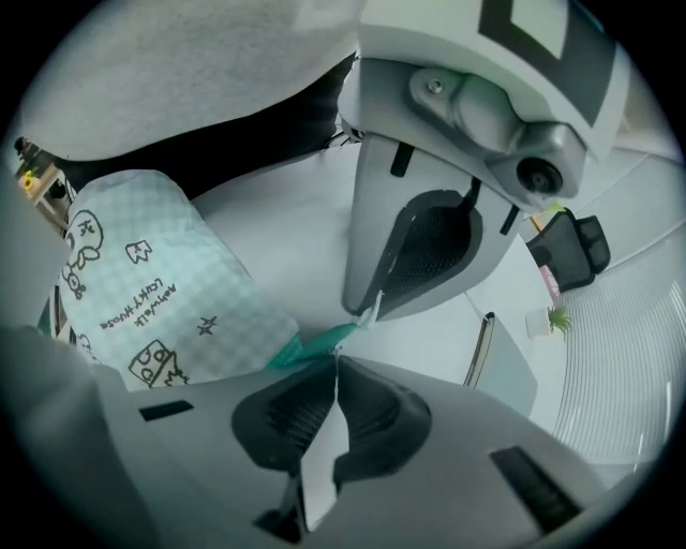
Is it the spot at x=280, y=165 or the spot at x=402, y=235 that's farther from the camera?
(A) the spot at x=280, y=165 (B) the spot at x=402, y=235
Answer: (A)
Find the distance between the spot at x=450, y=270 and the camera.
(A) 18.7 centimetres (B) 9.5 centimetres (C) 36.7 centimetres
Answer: (B)
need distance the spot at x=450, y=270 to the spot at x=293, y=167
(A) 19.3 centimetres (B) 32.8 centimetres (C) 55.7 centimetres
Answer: (A)
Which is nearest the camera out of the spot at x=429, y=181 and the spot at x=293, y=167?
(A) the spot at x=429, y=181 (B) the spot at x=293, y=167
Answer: (A)
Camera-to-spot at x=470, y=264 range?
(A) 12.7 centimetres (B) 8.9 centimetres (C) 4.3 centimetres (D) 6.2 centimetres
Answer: (B)
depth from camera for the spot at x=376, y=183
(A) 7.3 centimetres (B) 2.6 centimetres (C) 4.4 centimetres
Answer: (A)
